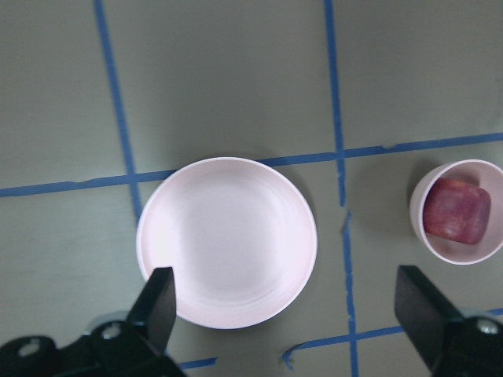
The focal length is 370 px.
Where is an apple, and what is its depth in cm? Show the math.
Position in the image: (457, 210)
Opposite edges: (425, 202), (488, 219)
Apparent size = √((488 − 425)² + (219 − 202)²) = 65 px
True size ≈ 7.1 cm
Distance from the camera = focal length × true size ÷ apparent size = 370 × 7.1 ÷ 65 = 40.4 cm
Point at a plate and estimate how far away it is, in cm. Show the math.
Position in the image: (228, 221)
Opposite edges: (169, 176), (287, 306)
Apparent size = √((287 − 169)² + (306 − 176)²) = 176 px
True size ≈ 19.9 cm
Distance from the camera = focal length × true size ÷ apparent size = 370 × 19.9 ÷ 176 = 41.8 cm
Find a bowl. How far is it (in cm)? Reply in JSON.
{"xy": [481, 173], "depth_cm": 42.9}
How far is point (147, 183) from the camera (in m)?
0.410
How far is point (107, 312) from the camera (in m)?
0.429
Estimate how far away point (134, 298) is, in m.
0.430
